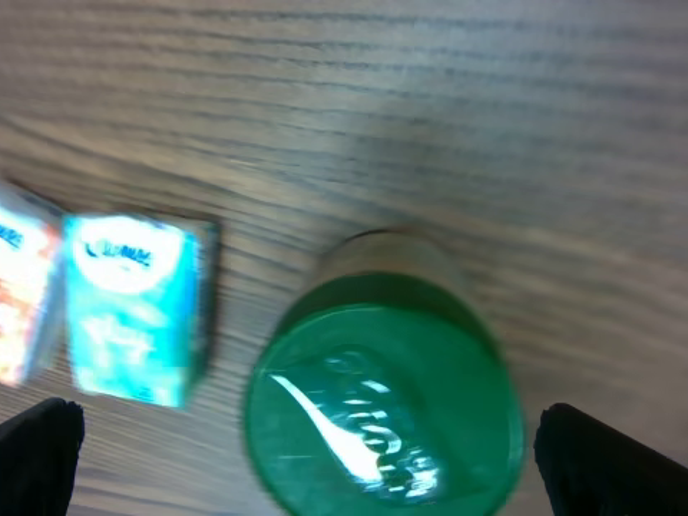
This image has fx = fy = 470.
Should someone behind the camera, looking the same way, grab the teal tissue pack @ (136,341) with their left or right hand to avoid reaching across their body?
left
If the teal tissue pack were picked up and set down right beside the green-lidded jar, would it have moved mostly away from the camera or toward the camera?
toward the camera
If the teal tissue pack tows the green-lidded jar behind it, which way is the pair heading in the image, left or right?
left
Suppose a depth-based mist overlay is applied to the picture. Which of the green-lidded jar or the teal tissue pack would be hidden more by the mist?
the teal tissue pack
